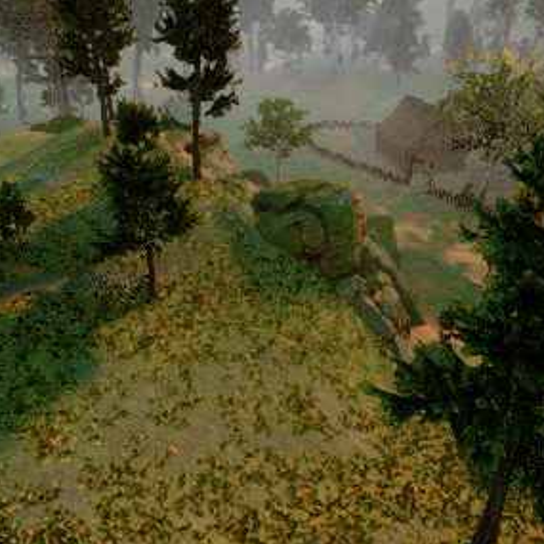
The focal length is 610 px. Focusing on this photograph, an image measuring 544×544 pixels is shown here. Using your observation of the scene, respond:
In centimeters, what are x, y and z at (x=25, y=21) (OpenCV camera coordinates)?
(-2955, -2952, 7300)

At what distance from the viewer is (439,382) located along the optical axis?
758 inches

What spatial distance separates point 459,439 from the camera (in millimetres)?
17701

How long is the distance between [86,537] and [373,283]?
25045mm

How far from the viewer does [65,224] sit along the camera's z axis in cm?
3340

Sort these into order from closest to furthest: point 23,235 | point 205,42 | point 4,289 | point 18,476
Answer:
point 18,476, point 4,289, point 23,235, point 205,42

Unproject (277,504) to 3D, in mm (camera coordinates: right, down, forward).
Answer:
(171, 8715, 22189)

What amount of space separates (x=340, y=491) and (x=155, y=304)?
11.5 metres

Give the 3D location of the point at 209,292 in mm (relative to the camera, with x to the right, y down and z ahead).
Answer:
(-3154, 1092, 29540)

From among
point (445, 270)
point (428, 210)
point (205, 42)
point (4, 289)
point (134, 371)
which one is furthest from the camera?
point (428, 210)

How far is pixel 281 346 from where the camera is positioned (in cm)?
2963

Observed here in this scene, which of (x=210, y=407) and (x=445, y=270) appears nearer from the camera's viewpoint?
(x=210, y=407)

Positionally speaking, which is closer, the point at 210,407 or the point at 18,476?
the point at 18,476

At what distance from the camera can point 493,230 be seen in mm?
19302

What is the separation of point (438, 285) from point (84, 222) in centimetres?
3200

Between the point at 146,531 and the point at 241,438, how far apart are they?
6539 mm

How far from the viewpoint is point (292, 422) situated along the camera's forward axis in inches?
1045

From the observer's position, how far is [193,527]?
63.2 feet

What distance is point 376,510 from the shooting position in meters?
23.3

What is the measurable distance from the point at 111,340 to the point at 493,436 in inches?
591

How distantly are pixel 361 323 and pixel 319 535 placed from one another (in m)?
16.9

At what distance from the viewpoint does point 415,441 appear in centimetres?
3088
